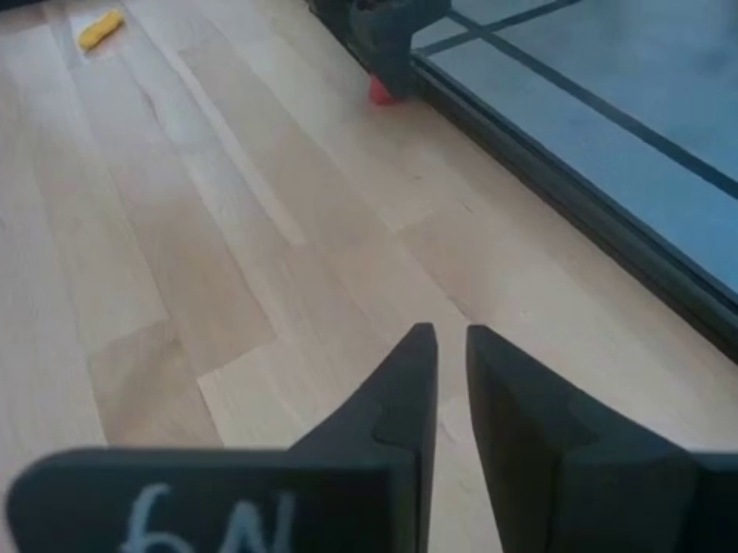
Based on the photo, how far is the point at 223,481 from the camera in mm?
35

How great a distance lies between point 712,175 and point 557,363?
1650 millimetres

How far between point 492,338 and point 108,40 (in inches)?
21.64

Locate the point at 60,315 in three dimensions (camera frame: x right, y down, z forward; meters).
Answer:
(-0.175, 0.022, 0.294)

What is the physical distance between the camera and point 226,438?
0.24m

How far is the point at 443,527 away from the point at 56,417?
0.19 metres

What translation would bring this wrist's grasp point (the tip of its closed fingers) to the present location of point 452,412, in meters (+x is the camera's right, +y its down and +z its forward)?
(0.025, 0.048, 0.133)

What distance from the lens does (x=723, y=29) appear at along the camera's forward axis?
2.11 meters

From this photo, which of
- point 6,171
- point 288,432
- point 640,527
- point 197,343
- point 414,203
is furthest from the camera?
point 6,171

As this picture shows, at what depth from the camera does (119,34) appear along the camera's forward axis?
511mm

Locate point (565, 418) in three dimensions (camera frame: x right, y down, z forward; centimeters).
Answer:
(2.6, 1.9, 6.6)

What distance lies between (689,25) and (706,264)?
248.5cm

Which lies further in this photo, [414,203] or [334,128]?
[334,128]

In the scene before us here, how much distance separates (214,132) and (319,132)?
83mm

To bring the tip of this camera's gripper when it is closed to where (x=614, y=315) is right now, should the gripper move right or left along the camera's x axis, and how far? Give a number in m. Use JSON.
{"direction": "right", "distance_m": 0.120}

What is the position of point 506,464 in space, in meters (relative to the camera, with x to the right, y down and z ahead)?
(0.022, 0.030, 0.079)

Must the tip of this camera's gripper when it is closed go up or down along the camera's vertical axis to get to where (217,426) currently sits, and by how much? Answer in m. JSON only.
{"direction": "down", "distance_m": 0.054}

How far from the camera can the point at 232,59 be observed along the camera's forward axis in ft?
1.54

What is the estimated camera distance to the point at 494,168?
1.173ft

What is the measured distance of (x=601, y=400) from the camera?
24.1cm

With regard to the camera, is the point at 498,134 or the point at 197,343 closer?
the point at 197,343

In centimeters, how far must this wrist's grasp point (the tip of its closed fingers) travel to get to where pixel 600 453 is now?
5.2

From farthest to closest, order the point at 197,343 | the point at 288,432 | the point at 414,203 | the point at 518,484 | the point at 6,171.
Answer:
the point at 6,171 > the point at 414,203 > the point at 197,343 > the point at 288,432 > the point at 518,484

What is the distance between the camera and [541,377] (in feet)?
0.26

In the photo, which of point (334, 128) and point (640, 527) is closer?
point (640, 527)

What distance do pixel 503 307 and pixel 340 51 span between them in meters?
0.31

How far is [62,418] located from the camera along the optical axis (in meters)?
0.25
